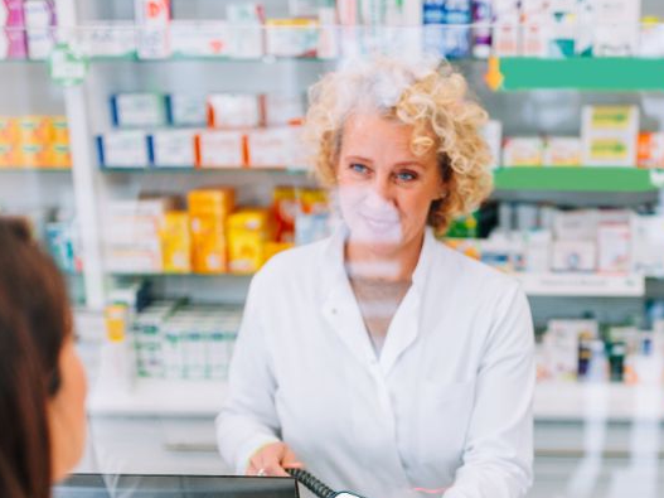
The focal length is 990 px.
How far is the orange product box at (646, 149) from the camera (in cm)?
336.1
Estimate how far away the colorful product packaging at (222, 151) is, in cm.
329.7
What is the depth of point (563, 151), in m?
3.37
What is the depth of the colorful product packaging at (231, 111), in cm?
328.3
